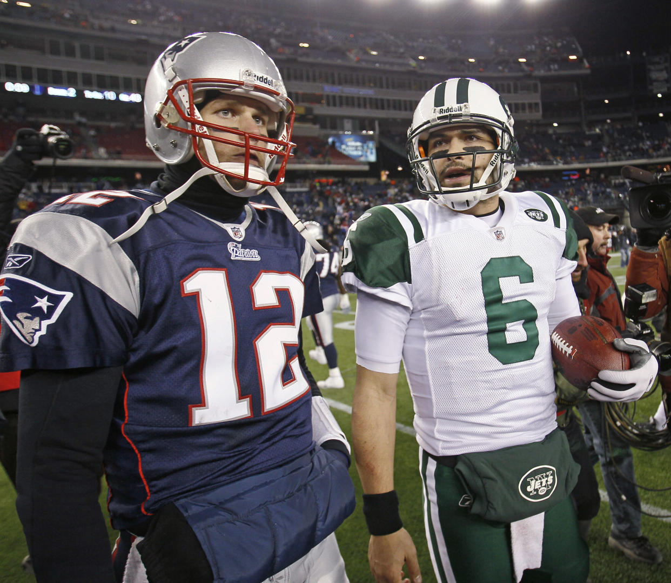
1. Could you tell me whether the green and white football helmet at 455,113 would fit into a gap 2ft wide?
Yes.
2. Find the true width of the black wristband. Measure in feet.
Approx. 0.3ft.
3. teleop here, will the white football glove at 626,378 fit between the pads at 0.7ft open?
Yes.
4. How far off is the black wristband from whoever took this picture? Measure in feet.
Approx. 4.1ft.
